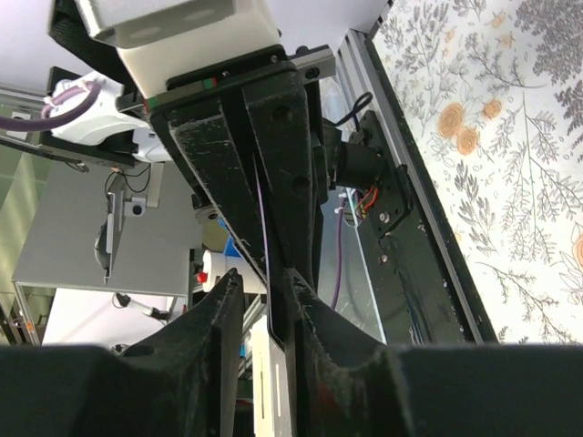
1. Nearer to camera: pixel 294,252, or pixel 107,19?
Depth-wise, of pixel 294,252 and pixel 107,19, the nearer is pixel 107,19.
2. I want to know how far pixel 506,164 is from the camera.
Relative to the camera, pixel 506,164 sits at a depth of 15.1 inches.
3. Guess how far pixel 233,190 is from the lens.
Pixel 233,190 is at a depth of 6.4 inches.
